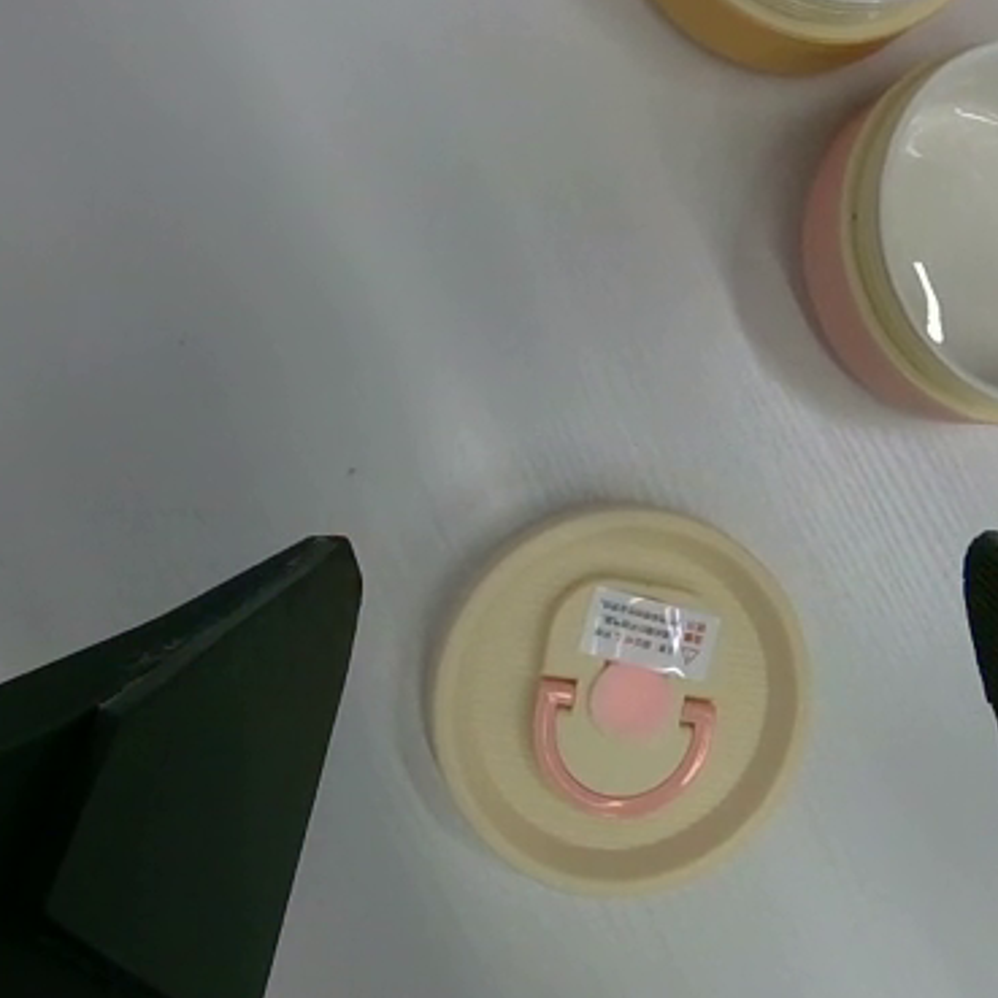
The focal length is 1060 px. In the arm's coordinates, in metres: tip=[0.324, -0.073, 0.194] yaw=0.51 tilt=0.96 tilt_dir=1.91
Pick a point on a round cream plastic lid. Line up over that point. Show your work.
Round cream plastic lid: pixel (609, 777)
Spot straight below the gripper: (528, 529)
Offset right in the image: about 0.024 m
Offset up in the image: about -0.073 m
Image right, in the arm's axes = (cos(yaw), sin(yaw)) = (cos(0.51), sin(0.51)) = (0.873, 0.488)
Image up, in the arm's axes = (-sin(yaw), cos(yaw)) = (-0.488, 0.873)
Move = offset right * image right + offset up * image up = 0.024 * (0.873, 0.488) + (-0.073) * (-0.488, 0.873) = (0.057, -0.052) m
New position = tip + move = (0.324, -0.073) + (0.057, -0.052) = (0.381, -0.125) m
Distance to move = sqrt(0.057^2 + (-0.052)^2) = 0.077 m
Lined up to begin with (within 0.02 m)? 0.077 >= 0.02, so no
